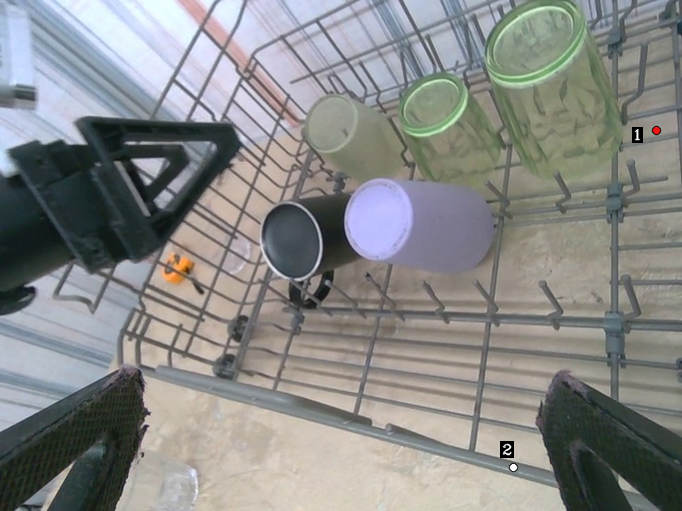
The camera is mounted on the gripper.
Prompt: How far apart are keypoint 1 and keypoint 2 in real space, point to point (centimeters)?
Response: 34.3

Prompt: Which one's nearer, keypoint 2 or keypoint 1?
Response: keypoint 2

